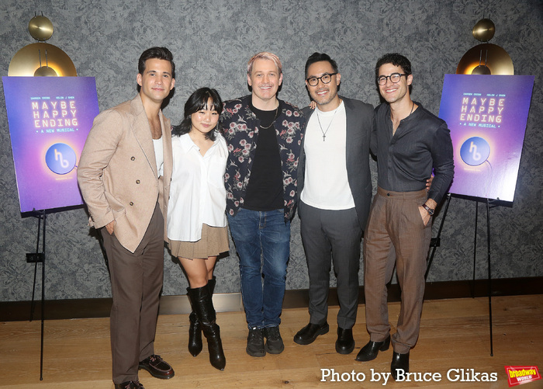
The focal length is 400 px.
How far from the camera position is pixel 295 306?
139 inches

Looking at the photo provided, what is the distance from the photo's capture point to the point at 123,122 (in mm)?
2229

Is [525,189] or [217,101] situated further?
[525,189]

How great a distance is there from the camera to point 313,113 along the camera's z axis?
109 inches

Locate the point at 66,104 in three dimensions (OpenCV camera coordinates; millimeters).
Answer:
(-1400, -614, 2729)

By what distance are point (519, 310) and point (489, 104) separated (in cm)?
183

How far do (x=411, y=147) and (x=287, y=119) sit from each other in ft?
2.67

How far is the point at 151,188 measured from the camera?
91.0 inches

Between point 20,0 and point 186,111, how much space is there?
1609mm

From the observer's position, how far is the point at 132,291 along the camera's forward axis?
2.33 meters

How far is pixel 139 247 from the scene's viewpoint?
2.34 meters

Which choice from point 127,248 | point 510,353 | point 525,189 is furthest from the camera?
point 525,189

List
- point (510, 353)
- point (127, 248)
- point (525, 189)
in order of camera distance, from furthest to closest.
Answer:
point (525, 189) → point (510, 353) → point (127, 248)

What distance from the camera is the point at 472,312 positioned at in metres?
3.42

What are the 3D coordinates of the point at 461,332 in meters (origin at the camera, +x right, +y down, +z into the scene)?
(1.47, 1.07, 3.11)

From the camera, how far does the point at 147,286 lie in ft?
8.22

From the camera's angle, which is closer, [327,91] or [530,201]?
[327,91]

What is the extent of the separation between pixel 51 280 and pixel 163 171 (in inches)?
63.9

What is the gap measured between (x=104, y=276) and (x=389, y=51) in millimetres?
2989

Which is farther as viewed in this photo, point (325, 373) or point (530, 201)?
point (530, 201)

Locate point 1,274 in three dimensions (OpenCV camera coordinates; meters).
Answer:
(-2.18, 0.65, 3.24)

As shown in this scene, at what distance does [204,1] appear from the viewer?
10.0 ft

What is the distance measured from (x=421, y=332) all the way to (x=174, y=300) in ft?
6.62
